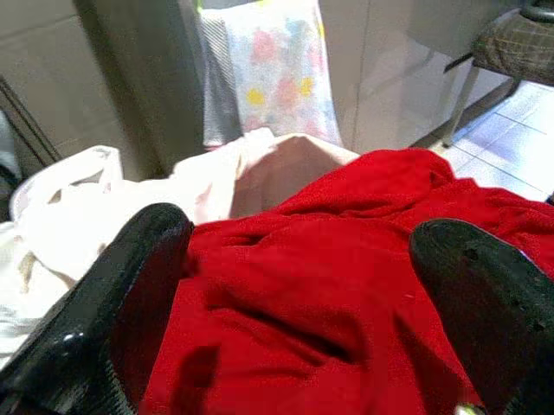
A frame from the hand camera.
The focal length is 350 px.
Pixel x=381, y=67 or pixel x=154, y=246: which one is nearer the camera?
pixel x=154, y=246
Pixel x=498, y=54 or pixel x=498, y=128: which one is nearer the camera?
pixel x=498, y=54
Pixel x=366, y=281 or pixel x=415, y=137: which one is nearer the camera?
pixel x=366, y=281
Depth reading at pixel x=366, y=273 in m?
approximately 0.153 m
